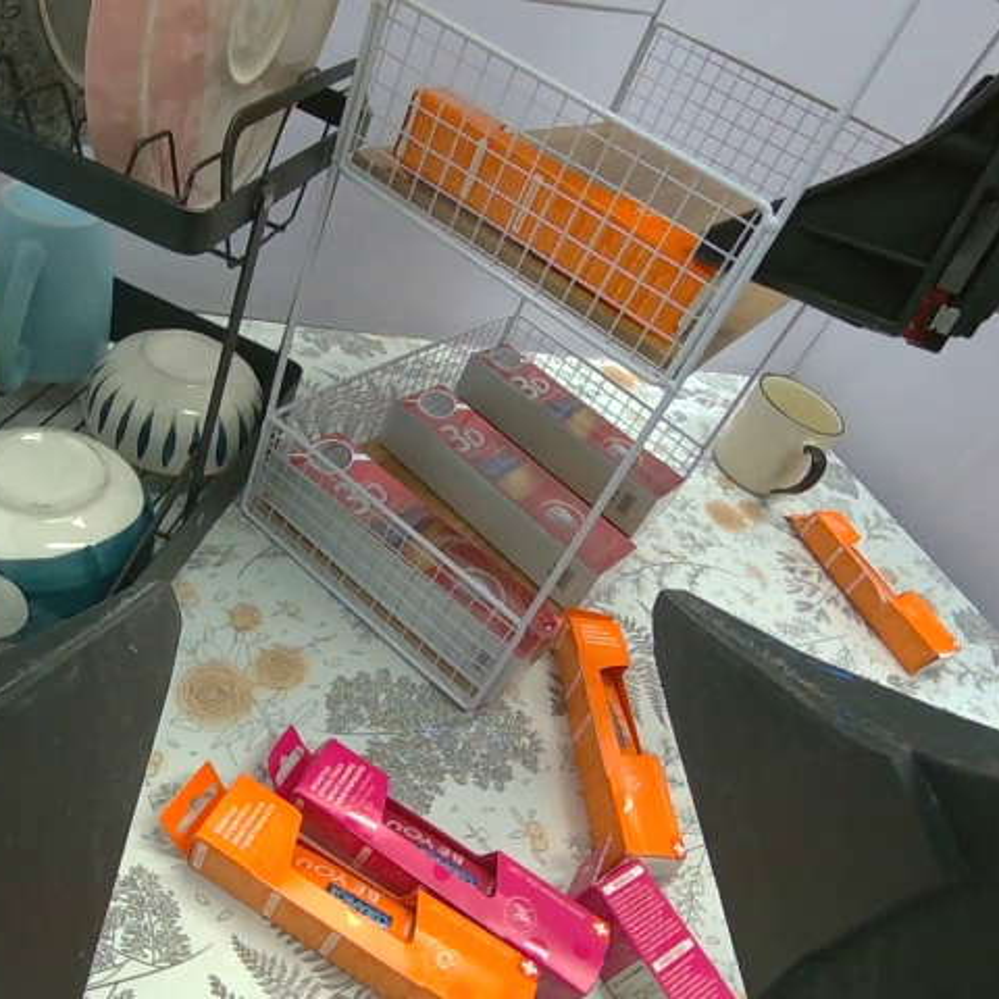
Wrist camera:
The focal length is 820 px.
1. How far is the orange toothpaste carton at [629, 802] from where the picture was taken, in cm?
The orange toothpaste carton at [629, 802] sits about 43 cm away.
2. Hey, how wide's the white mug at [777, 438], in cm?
That'd be about 9 cm.
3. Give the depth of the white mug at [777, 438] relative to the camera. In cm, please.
74 cm, roughly.
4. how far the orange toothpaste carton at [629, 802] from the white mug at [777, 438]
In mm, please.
Just about 434 mm.
